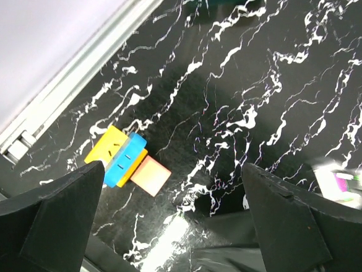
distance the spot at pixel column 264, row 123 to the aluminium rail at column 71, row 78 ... 317 millimetres
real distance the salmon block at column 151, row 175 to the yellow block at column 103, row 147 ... 76 millimetres
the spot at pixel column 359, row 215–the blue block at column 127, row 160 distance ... 211 millimetres
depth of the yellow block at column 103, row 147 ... 306 millimetres
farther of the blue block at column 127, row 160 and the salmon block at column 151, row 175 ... the salmon block
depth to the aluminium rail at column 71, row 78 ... 370 millimetres
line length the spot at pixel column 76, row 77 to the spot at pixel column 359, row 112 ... 482 millimetres
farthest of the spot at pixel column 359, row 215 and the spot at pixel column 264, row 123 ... the spot at pixel column 264, row 123
